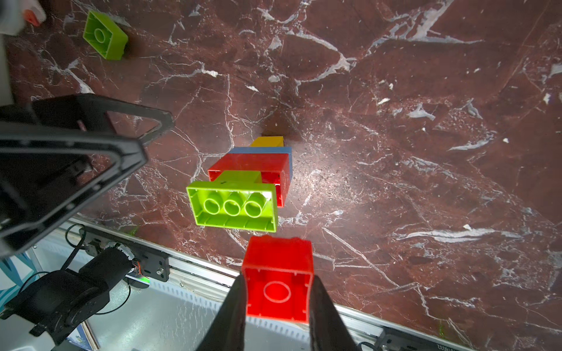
Is the camera more than 3 inches away from the point at (45, 222)? Return JSON. -> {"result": true}
Is the camera more than 8.6 inches away from the point at (146, 189)? Return JSON. -> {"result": true}
Is the camera more than 20 inches away from the point at (307, 29)? Return JSON. -> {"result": false}
Is the camera more than 6 inches away from the point at (173, 187)? Return JSON. -> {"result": true}
Is the camera more than 10 inches away from the point at (413, 78)? Return JSON. -> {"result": false}
Is the camera more than 19 inches away from the point at (375, 119)? Return JSON. -> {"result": false}
How much is the distance from the point at (375, 119) to the point at (413, 78) (inches)? Return JSON. -> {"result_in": 1.9}
